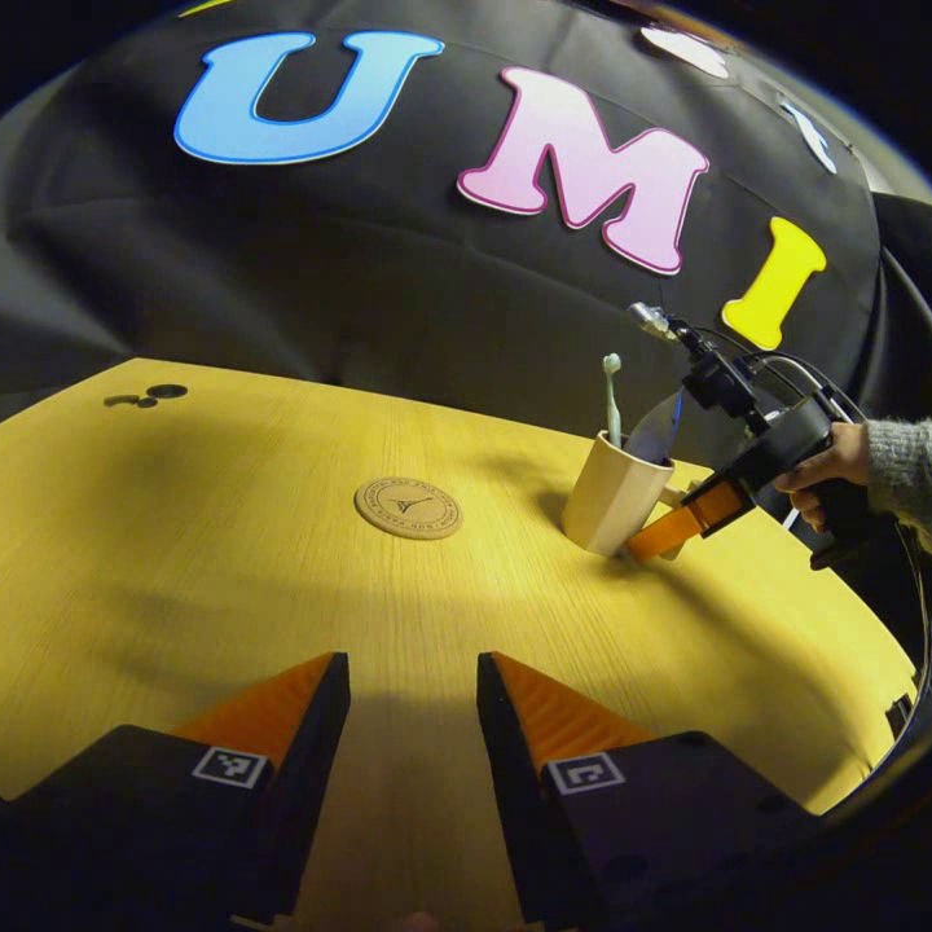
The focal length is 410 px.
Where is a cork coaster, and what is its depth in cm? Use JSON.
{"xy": [403, 506], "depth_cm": 32.7}
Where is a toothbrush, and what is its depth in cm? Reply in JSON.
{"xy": [615, 438], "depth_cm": 33.8}
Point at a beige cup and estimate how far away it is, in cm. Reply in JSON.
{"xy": [615, 496], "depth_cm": 31.1}
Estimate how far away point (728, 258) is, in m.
0.435
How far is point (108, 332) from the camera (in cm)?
44.8
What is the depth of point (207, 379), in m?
0.487
